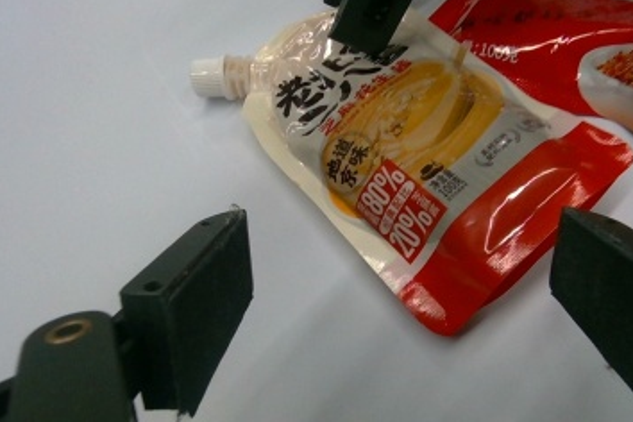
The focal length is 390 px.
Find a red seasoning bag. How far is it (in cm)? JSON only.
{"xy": [440, 167], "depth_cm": 12.5}
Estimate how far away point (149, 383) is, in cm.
6.6
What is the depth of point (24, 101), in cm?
21.0
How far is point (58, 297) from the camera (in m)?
0.149
